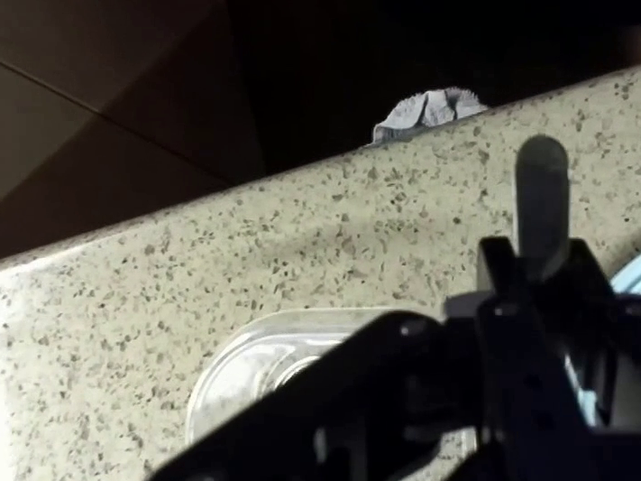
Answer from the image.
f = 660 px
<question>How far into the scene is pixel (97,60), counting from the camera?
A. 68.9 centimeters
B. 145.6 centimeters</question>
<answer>A. 68.9 centimeters</answer>
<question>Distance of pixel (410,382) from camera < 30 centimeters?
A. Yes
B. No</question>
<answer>A. Yes</answer>
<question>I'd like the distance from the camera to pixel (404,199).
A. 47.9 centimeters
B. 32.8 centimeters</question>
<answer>B. 32.8 centimeters</answer>
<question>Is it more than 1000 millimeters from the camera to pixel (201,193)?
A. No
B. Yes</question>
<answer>A. No</answer>
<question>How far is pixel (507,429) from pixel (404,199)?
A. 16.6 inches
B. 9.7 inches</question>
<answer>B. 9.7 inches</answer>
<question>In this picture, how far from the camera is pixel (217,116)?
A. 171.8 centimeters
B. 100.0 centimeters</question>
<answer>B. 100.0 centimeters</answer>
